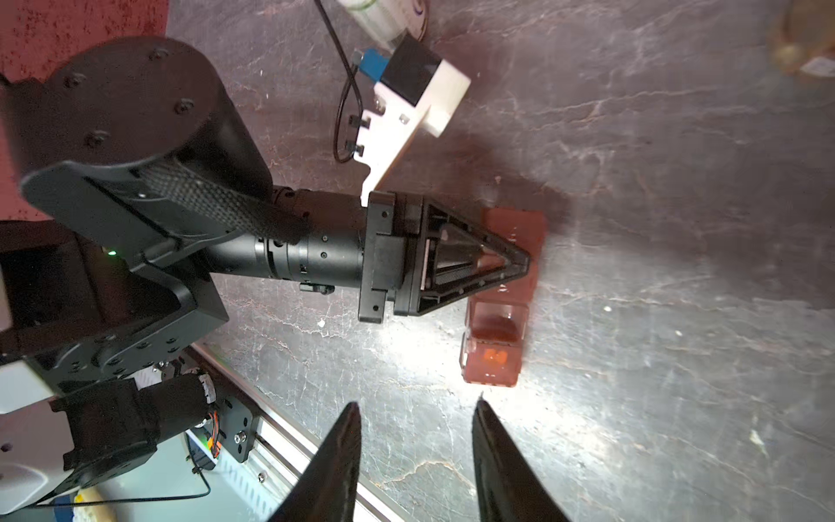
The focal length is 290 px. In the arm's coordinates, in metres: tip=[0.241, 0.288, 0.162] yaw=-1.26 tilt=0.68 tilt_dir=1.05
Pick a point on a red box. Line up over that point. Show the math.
Red box: pixel (495, 344)
Where the gripper would land: (493, 335)
Gap right in the image ≈ 0.002 m
Gap up in the image ≈ -0.005 m
Image right, in the arm's axes = (cos(yaw), sin(yaw)) = (cos(-1.26), sin(-1.26)) = (0.306, -0.952)
Image up, in the arm's axes = (-sin(yaw), cos(yaw)) = (0.952, 0.306)
Move = gap right × image right + gap up × image up = 0.002 × (0.306, -0.952) + (-0.005) × (0.952, 0.306) = (-0.004, -0.003) m
Target = tip + move = (0.241, 0.288) + (-0.004, -0.003) = (0.237, 0.285) m
Length of the move = √((-0.004)² + (-0.003)²) = 0.005 m
Lined up before the move (within 0.02 m)? 0.005 < 0.02, so yes
